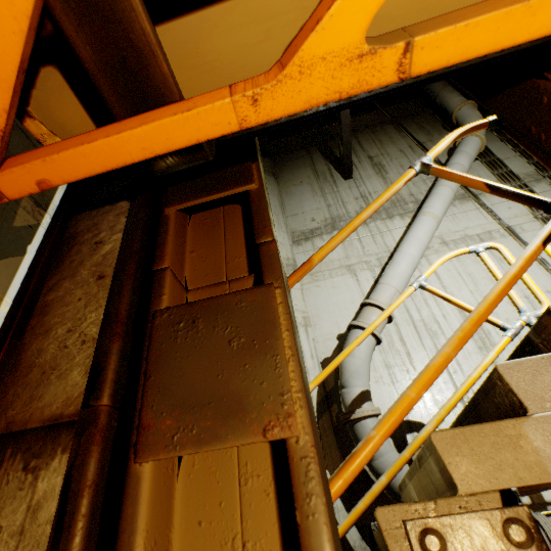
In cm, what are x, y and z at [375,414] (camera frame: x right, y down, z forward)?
(154, 217, 519)

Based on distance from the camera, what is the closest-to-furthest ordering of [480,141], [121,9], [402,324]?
1. [121,9]
2. [402,324]
3. [480,141]

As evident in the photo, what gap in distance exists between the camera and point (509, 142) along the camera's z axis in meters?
9.70

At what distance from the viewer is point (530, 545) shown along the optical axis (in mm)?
1196

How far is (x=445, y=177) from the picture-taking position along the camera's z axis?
2.63m

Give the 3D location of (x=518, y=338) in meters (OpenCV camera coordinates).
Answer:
(4.61, 1.21, 6.52)

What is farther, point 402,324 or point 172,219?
point 402,324

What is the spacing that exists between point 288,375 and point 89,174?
35.7 inches

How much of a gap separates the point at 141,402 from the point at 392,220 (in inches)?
356

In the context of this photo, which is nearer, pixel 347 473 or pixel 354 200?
pixel 347 473

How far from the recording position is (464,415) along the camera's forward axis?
7.00 ft

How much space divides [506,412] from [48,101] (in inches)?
95.2

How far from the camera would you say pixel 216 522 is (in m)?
0.87

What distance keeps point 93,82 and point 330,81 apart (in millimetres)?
697

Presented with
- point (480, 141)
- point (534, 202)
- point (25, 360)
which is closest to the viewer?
point (25, 360)

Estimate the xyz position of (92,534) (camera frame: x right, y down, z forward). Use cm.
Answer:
(-47, 67, 81)

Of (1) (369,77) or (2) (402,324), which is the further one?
(2) (402,324)

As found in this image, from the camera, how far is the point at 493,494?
1.33 metres

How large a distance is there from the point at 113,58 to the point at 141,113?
0.16 meters

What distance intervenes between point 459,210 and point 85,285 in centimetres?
938

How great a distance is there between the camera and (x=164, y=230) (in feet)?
4.65

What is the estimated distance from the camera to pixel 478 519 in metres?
1.26

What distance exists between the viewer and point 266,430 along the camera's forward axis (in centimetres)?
81
